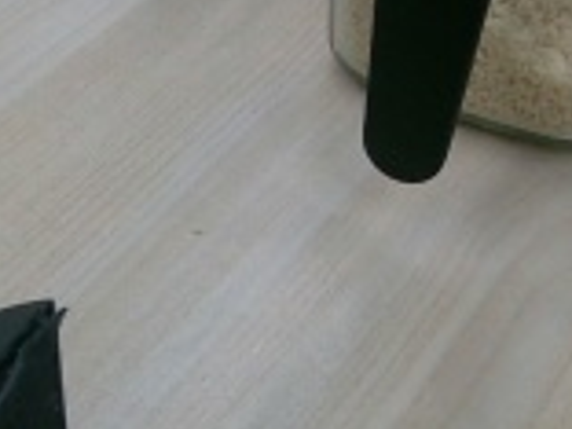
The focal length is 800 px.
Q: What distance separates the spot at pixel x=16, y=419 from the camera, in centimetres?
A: about 7.9 cm
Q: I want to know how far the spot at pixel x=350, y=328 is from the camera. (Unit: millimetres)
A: about 149 mm
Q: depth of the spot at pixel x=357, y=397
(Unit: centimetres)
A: about 13.9 cm
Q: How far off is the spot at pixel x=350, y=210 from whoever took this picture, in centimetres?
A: about 16.7 cm
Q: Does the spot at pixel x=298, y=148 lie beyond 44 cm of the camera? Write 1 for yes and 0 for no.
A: 0
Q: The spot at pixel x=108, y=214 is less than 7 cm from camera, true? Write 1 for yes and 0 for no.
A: 0
